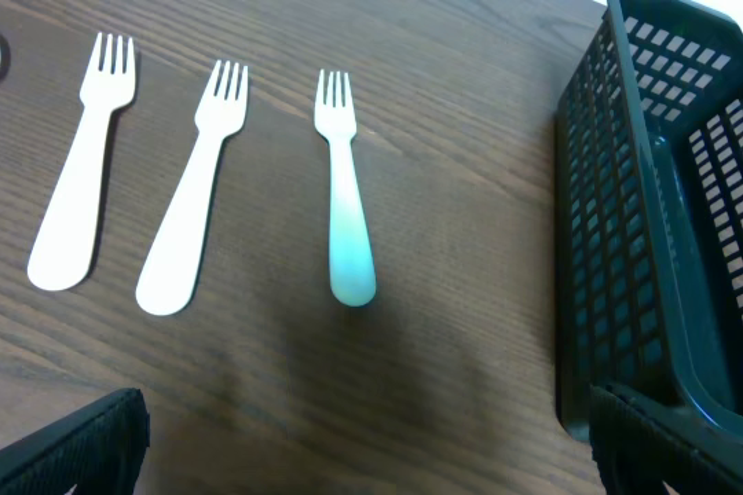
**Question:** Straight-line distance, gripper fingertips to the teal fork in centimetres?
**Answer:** 16.2 cm

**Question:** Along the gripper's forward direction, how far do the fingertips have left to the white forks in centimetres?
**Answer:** 13.4 cm

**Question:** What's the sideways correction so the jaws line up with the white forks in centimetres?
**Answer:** 14.3 cm left

